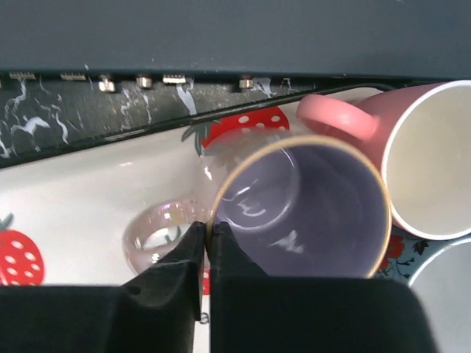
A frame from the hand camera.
Q1. If you widened the canvas to add room next to the pink mug on the side away from the handle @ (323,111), which edge would you extend, left or right?
A1. right

Q2. If I nudge the pink mug closer to the handle, which way does it travel in the photo, right or left?
A2. left

